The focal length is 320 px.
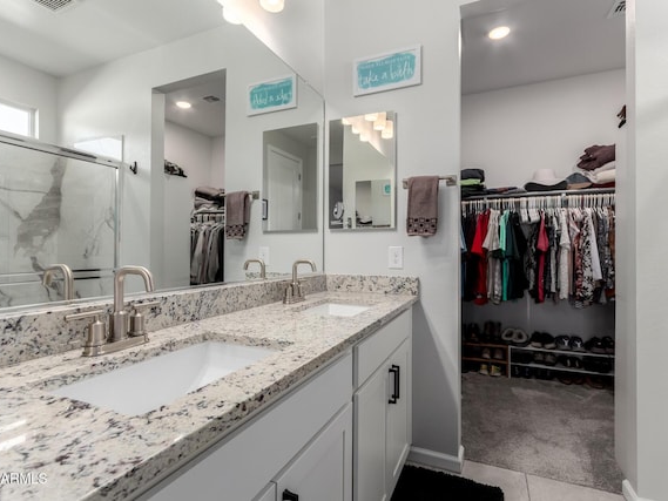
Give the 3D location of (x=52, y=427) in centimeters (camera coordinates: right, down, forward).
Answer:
(-40, 25, 47)

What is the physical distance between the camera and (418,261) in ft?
5.74

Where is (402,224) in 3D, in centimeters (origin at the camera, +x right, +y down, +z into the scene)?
(38, -14, 180)

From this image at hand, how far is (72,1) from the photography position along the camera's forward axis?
2.78ft

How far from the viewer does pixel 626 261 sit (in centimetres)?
145

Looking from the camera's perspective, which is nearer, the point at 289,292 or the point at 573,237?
the point at 289,292

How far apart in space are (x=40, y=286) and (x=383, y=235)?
4.76 ft

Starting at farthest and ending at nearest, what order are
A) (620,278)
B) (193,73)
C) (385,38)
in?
(385,38) → (620,278) → (193,73)

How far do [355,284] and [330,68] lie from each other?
1318 millimetres

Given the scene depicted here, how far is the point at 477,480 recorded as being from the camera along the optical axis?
5.22 ft

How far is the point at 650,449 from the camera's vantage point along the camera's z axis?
1.34 metres

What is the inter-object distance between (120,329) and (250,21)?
4.75ft

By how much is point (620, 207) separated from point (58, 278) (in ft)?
7.18

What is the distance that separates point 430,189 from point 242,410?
1.40 meters

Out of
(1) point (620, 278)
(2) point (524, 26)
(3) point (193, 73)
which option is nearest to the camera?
(3) point (193, 73)

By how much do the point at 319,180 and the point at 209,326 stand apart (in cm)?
122

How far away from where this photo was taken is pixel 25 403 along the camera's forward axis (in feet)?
1.80

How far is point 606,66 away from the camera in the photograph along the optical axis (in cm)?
281

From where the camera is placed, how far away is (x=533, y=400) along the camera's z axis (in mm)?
2404

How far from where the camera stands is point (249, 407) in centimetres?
55

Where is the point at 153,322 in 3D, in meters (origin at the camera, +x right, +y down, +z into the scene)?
(-0.54, 0.22, 0.99)

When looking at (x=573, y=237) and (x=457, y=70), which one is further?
(x=573, y=237)

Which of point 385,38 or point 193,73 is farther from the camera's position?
point 385,38
